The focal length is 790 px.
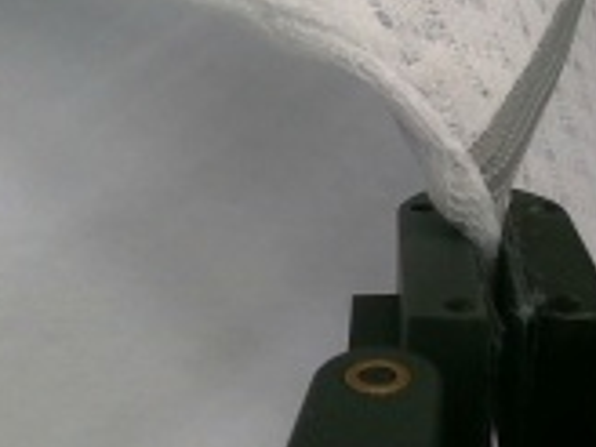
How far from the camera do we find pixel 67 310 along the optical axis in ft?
0.395

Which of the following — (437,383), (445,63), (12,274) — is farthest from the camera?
(12,274)

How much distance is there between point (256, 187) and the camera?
133 mm

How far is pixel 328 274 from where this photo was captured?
0.131 metres

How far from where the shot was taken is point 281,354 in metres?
0.126

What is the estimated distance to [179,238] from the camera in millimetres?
128

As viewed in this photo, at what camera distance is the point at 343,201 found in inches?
5.34

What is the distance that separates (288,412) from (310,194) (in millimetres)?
36

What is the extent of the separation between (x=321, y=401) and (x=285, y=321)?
0.057m

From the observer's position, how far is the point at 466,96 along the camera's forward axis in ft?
0.314

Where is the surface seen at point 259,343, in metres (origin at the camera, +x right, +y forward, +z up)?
(-0.006, 0.125, -0.019)

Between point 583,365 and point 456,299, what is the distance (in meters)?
0.014

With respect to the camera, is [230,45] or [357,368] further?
[230,45]

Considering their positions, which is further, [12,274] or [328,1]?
[12,274]

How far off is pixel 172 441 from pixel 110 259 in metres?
0.029

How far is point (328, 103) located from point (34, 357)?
6.3cm

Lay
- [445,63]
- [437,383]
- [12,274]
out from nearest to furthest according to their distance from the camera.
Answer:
1. [437,383]
2. [445,63]
3. [12,274]

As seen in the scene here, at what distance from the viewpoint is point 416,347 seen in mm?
79

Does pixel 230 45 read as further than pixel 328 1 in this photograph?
Yes

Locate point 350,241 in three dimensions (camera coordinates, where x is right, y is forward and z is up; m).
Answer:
(0.009, 0.134, -0.003)

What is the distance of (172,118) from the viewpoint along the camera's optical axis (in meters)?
0.133

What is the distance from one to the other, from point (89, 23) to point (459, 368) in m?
0.089

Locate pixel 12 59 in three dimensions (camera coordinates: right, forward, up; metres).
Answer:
(-0.044, 0.130, 0.025)
